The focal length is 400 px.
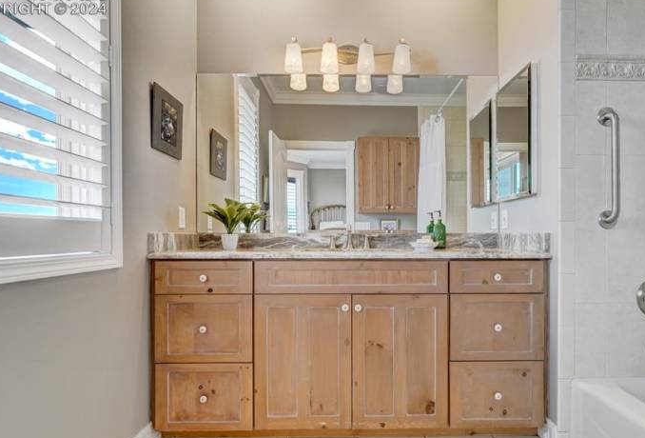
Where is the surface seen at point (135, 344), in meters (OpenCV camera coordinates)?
(-0.79, 0.53, 1.73)

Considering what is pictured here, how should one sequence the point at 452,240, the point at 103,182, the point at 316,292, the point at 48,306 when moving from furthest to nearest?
the point at 452,240, the point at 316,292, the point at 103,182, the point at 48,306

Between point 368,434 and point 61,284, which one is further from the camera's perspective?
point 368,434

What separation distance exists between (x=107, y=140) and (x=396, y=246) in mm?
1576

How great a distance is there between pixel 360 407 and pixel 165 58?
1.92 meters

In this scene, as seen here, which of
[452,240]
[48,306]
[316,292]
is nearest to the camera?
[48,306]

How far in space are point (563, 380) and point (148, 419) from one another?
1.87 m

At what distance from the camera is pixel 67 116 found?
4.47 ft

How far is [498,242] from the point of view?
91.9 inches

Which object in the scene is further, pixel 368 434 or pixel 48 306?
pixel 368 434

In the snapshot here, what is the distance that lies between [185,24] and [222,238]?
1215mm

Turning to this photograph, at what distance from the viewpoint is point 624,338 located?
1684 millimetres

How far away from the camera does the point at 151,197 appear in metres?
1.89

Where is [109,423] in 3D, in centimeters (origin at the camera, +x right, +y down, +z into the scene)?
(-81, 78, 155)

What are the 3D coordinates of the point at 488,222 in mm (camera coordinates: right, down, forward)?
(1006, 21, 2359)

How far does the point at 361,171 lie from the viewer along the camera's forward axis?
2.45 meters

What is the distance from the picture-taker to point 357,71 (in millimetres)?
2449

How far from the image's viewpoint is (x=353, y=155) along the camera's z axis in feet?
8.06

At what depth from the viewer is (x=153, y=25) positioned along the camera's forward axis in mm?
1955

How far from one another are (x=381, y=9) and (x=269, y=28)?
0.69 m

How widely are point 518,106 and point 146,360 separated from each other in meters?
2.20

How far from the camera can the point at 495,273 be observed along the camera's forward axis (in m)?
1.79

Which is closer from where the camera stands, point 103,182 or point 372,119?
point 103,182
